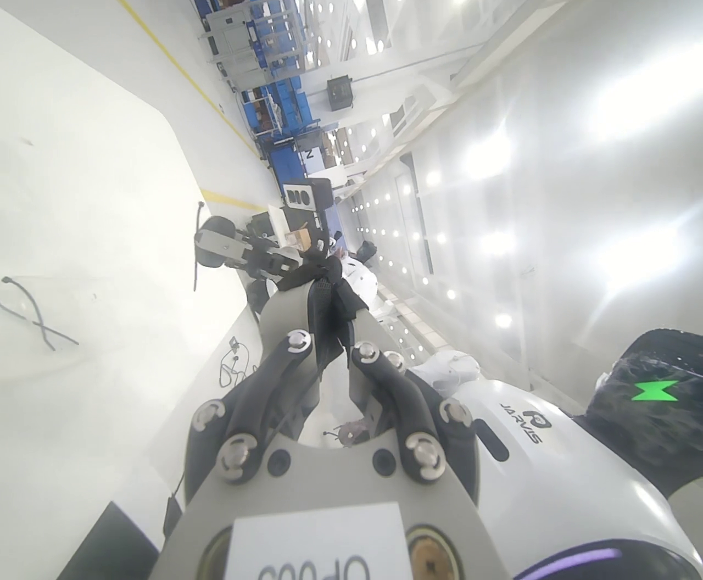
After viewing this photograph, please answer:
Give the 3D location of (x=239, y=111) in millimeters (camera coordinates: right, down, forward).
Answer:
(-1945, -3466, 4814)

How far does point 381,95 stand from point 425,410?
21.008 ft

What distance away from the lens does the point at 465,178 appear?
4.787 m

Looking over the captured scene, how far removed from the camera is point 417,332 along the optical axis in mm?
6489

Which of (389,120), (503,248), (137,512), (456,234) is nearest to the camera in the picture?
(137,512)

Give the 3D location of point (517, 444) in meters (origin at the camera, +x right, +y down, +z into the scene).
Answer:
(0.258, 0.225, 0.353)

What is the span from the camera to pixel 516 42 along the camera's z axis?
3.343 m

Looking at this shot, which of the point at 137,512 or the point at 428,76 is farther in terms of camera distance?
the point at 428,76

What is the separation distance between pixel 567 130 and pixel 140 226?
4.594m

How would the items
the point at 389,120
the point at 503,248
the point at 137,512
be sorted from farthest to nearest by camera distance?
the point at 389,120 > the point at 503,248 > the point at 137,512

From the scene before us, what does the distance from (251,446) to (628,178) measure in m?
4.317

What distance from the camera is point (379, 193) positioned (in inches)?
276.91

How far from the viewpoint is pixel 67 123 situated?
0.380m

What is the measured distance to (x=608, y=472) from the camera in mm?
316

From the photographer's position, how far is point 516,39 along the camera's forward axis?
330.7 cm

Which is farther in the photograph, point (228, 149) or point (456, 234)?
point (456, 234)

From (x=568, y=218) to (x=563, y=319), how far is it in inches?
58.57

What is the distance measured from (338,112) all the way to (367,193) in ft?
7.530

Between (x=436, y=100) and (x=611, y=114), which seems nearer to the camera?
(x=611, y=114)

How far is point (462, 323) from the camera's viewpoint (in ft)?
19.427

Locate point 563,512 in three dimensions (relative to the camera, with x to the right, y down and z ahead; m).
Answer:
(0.266, 0.264, 0.289)

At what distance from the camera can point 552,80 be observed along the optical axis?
3.117m

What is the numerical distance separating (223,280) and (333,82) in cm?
561.3
